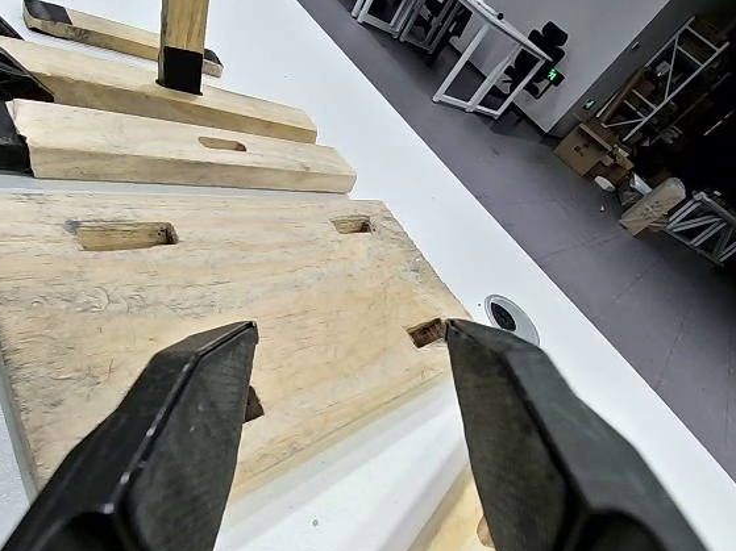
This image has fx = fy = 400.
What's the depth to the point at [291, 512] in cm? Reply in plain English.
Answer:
14.9 cm.
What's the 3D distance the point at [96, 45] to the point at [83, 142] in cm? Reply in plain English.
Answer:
It comes to 14.5 cm.
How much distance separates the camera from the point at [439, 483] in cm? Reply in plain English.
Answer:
About 19.5 cm.
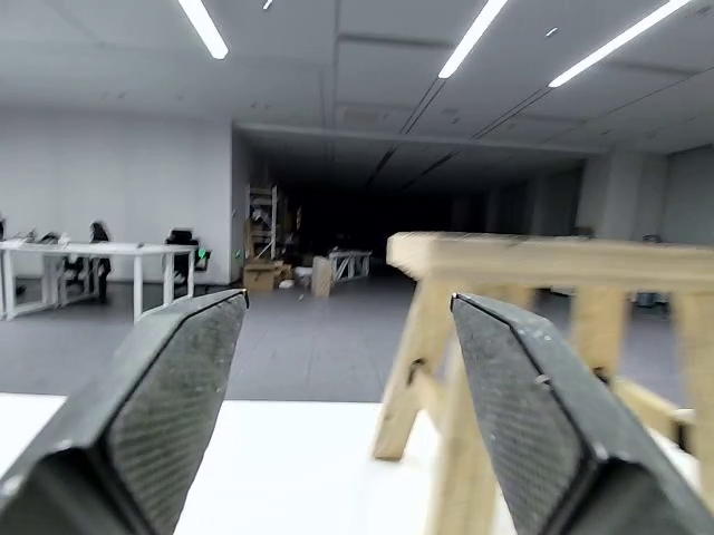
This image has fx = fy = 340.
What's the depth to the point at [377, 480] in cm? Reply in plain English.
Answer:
32.0 cm.
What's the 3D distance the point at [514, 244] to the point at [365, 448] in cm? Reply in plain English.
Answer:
It comes to 28.7 cm.
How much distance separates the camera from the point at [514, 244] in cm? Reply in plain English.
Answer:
About 17.0 cm.
